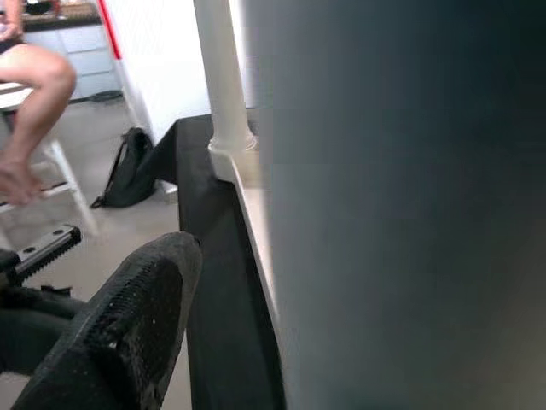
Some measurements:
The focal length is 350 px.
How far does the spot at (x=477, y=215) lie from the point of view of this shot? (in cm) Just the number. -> 5.2
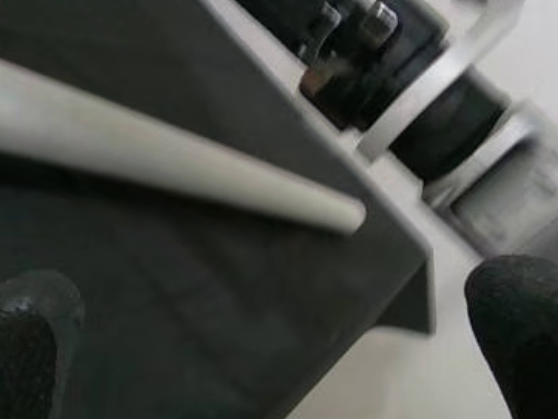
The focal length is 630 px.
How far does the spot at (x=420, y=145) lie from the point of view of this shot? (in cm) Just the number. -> 23.8
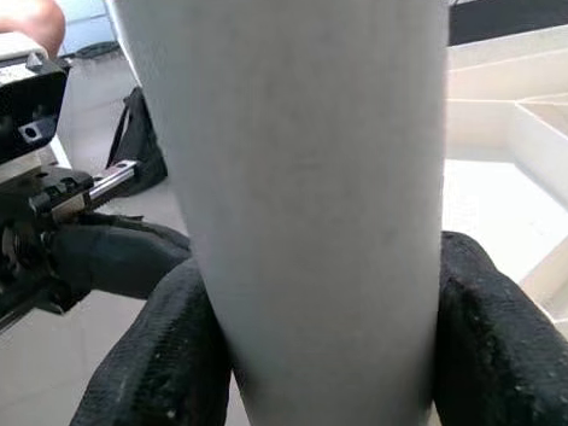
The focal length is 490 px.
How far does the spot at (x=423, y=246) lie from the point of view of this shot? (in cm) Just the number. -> 6.2
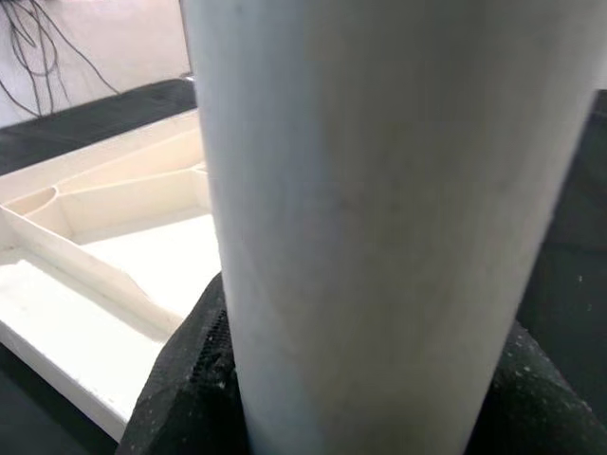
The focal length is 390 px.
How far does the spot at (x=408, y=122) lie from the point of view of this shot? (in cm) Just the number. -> 4.2
